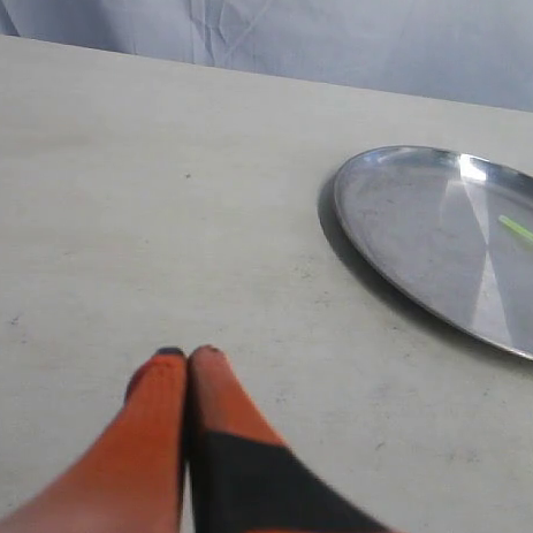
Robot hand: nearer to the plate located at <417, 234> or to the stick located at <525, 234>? The plate — that one's closer.
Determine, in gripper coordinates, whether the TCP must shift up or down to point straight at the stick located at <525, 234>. Shift down.
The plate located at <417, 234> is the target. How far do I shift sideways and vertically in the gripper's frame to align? Move the gripper 160 mm right and 66 mm down.
